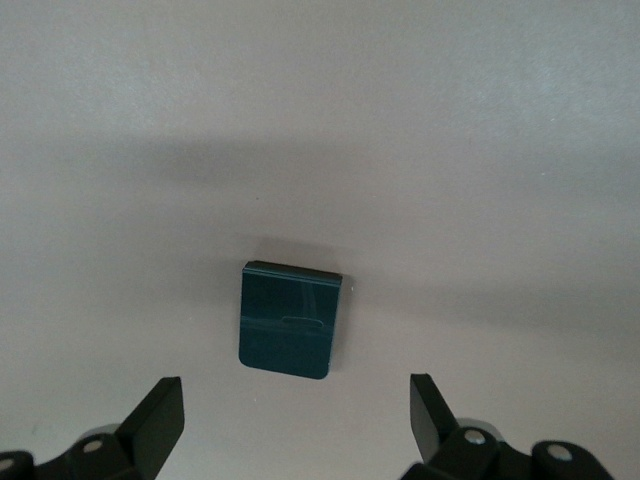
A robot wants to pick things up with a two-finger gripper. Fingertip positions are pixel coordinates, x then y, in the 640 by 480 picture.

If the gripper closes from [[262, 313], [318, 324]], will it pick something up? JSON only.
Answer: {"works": false, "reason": "too_narrow"}

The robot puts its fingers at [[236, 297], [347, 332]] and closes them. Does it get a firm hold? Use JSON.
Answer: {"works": true}

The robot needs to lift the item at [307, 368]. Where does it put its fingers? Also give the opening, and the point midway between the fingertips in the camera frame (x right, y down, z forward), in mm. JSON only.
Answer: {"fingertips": [[232, 309], [349, 329]], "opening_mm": 90, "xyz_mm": [-24, 59, 293]}

